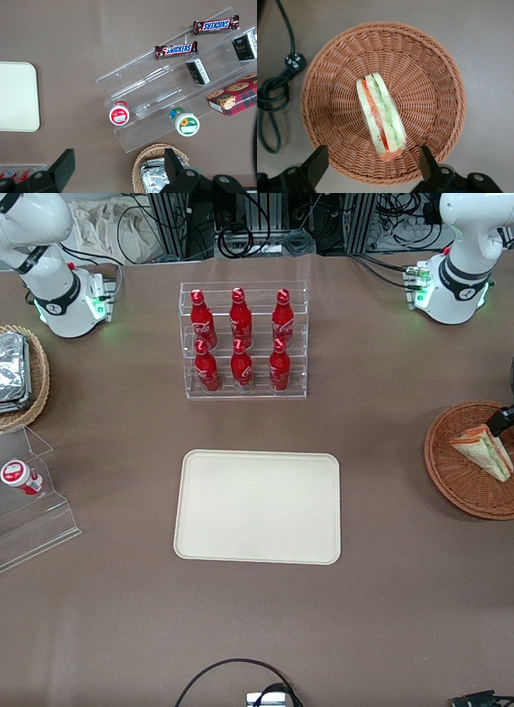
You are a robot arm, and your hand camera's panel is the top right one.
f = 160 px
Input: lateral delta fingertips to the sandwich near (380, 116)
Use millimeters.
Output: Right: 4 millimetres.
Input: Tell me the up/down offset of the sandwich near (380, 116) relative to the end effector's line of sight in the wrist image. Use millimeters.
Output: Up: 13 millimetres.
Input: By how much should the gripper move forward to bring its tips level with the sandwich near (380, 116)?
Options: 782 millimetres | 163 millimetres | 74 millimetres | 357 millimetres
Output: 74 millimetres
